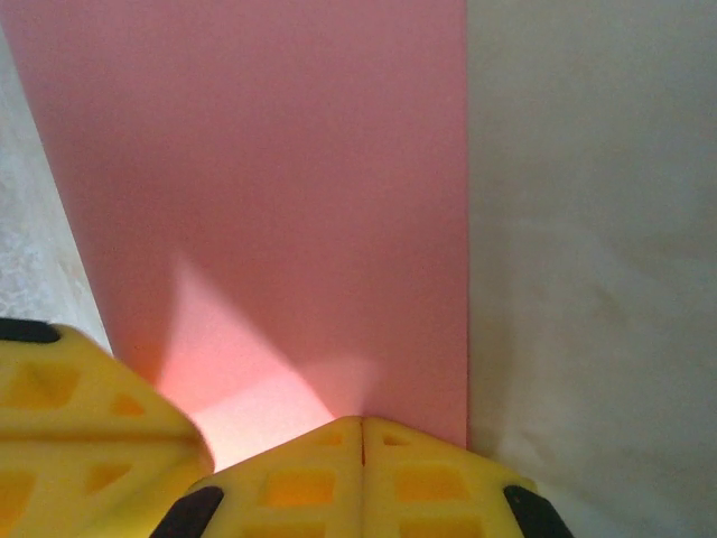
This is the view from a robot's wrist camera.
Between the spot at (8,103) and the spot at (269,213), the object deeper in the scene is the spot at (8,103).
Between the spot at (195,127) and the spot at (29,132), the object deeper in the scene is the spot at (29,132).
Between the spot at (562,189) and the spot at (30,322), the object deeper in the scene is the spot at (30,322).
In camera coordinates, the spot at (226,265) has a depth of 10.7 cm.
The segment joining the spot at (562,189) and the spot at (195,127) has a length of 7.9 cm.
